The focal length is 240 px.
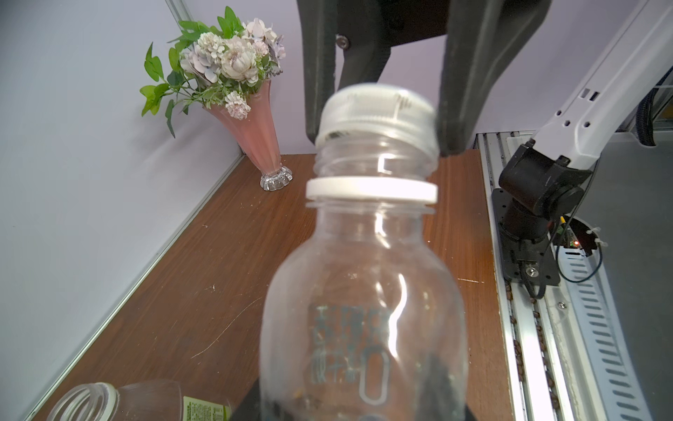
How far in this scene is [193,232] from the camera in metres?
0.594

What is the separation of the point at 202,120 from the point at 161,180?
7.73 inches

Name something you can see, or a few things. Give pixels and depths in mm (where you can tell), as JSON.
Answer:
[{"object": "pink flower vase", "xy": [254, 138], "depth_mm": 525}, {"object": "nearly bare clear bottle", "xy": [364, 291]}, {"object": "white bottle cap", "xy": [375, 117], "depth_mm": 63}]

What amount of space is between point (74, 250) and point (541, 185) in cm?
76.3

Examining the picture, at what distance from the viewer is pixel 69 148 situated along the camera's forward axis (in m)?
0.418

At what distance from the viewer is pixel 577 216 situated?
0.408 meters

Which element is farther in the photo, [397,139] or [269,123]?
[269,123]

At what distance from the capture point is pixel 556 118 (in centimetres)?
28.4

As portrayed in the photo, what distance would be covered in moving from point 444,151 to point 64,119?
626 mm

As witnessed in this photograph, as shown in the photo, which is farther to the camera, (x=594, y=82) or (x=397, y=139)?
(x=594, y=82)

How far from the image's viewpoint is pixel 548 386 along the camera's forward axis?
28.9 centimetres

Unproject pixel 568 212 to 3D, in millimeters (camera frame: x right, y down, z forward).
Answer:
(308, -22, 313)

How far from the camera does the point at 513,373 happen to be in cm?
30.0

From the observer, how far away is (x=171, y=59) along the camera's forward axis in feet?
1.384

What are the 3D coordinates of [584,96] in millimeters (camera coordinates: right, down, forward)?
(272, -137, 260)

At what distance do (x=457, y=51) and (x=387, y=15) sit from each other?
78mm

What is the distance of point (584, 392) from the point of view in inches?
10.85
